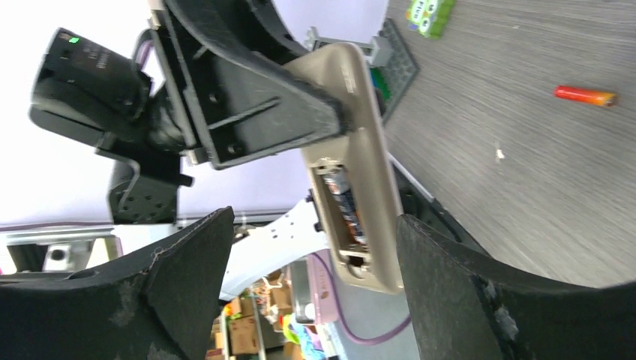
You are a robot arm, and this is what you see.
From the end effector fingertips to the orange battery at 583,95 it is 257 mm.
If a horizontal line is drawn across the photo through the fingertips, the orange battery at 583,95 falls above it.
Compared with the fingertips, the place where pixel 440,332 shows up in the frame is lower.
